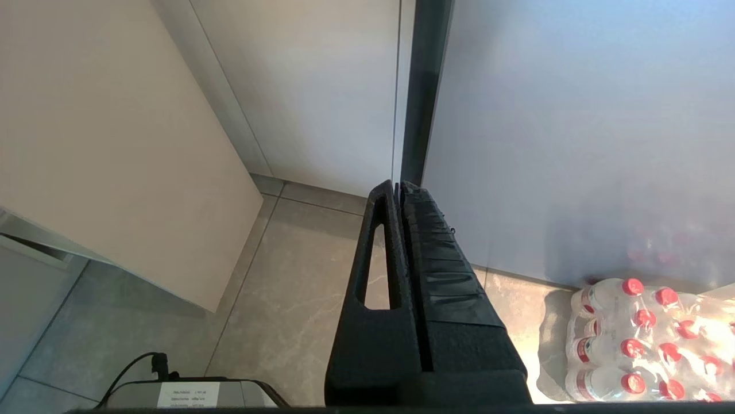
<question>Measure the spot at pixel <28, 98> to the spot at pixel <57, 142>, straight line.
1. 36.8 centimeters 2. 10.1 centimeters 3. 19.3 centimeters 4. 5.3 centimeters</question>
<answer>4. 5.3 centimeters</answer>
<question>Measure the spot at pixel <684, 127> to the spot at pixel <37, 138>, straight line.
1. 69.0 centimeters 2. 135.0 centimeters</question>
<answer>1. 69.0 centimeters</answer>
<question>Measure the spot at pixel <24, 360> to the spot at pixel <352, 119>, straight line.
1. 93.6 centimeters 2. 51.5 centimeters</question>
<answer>1. 93.6 centimeters</answer>
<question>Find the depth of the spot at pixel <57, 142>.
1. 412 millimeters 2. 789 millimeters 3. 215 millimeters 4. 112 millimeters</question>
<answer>1. 412 millimeters</answer>
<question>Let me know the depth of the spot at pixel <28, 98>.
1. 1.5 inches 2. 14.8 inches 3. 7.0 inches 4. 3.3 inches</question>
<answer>2. 14.8 inches</answer>
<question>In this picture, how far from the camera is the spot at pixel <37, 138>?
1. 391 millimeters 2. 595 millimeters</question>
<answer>1. 391 millimeters</answer>
